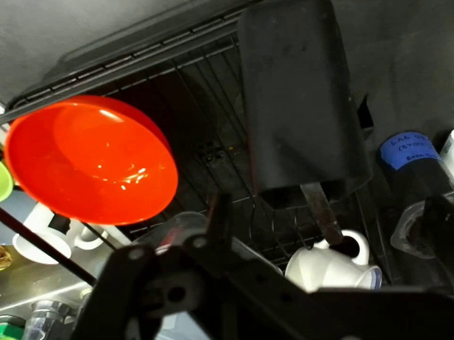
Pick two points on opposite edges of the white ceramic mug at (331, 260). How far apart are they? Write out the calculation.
Real size ≈ 10.0 cm
Opposite edges: (288, 263), (368, 259)
Apparent size = √((368 - 288)² + (263 - 259)²) = 80 px
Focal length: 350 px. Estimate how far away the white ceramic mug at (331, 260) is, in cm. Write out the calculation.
Distance = focal length × real size / apparent size = 350 × 10.0 / 80 = 43.8 cm
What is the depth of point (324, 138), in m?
0.152
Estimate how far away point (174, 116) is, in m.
0.352
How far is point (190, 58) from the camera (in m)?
0.311
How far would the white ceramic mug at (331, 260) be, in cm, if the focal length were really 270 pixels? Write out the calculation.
Distance = focal length × real size / apparent size = 270 × 10.0 / 80 = 33.8 cm
